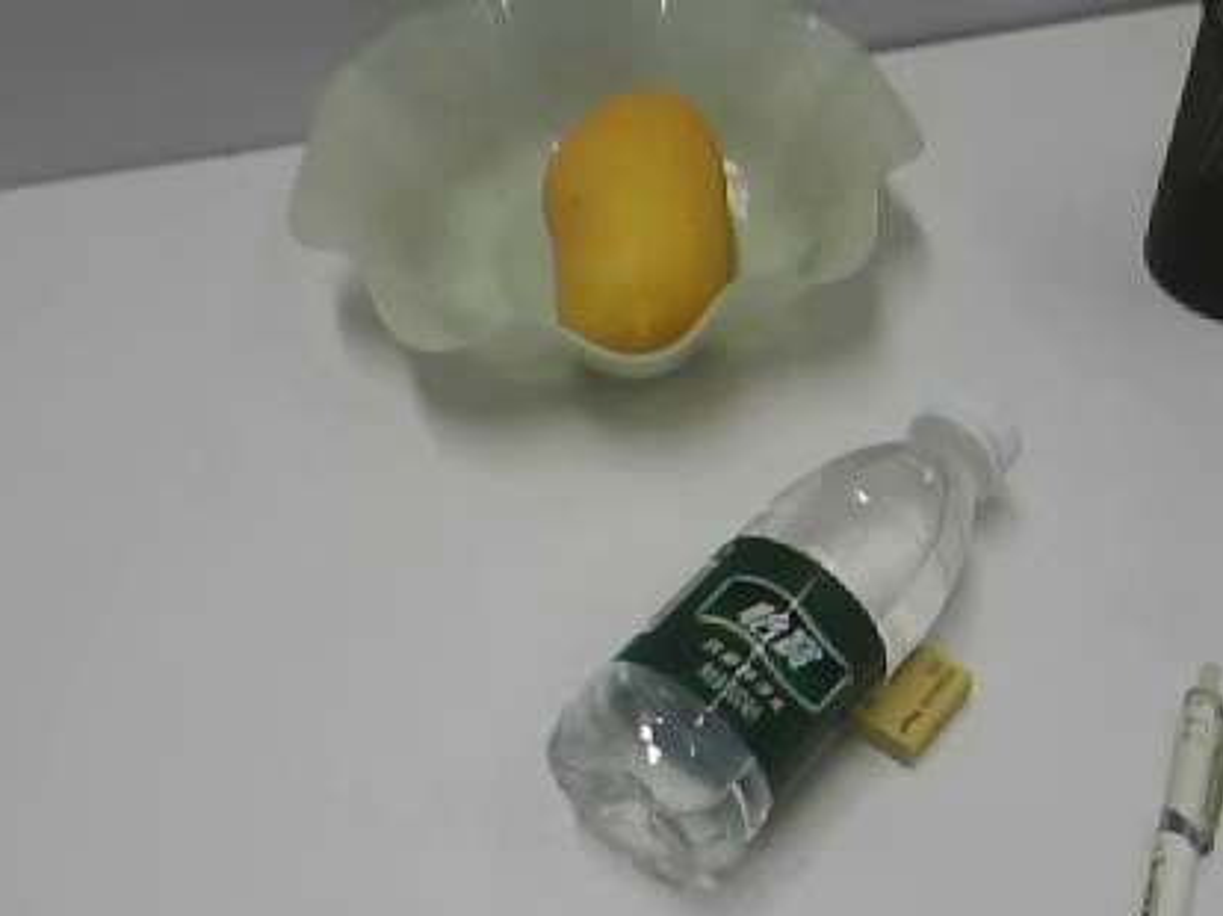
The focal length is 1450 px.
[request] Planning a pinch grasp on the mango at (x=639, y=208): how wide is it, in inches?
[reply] 2.4 inches or so.
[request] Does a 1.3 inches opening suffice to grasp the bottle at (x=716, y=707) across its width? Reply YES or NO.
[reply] NO
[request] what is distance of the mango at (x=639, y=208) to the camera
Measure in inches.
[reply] About 18.9 inches from the camera.
